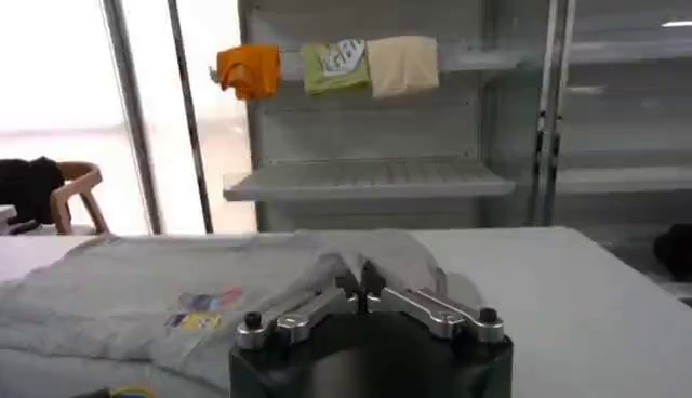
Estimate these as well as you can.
the shirt near <161, 292> depth from viewpoint: 1.4 feet.
the spot at <64, 65> depth from viewpoint: 5.8 feet.
the spot at <69, 62> depth from viewpoint: 5.7 feet.
the spot at <551, 151> depth from viewpoint: 3.1 feet.
the spot at <575, 83> depth from viewpoint: 4.3 feet.
the spot at <50, 220> depth from viewpoint: 5.2 feet.
